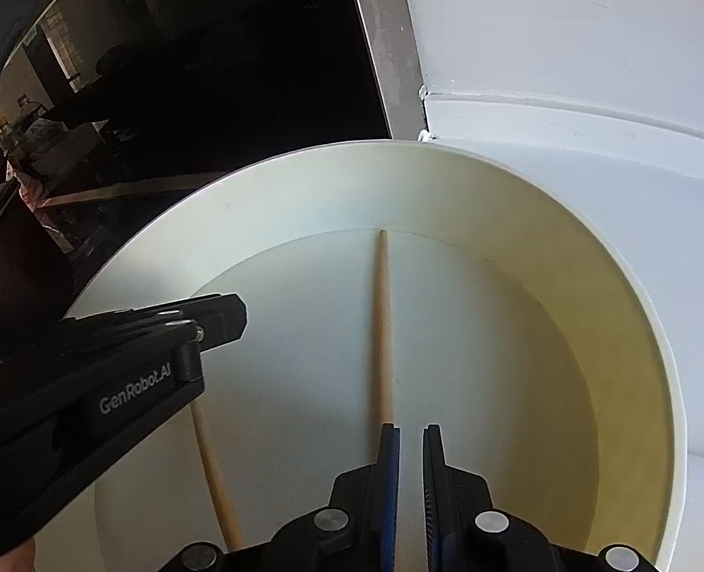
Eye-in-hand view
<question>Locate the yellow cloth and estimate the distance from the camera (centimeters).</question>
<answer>Not found</answer>
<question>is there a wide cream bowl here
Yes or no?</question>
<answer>Yes</answer>
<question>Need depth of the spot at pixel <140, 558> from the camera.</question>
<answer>15 cm</answer>
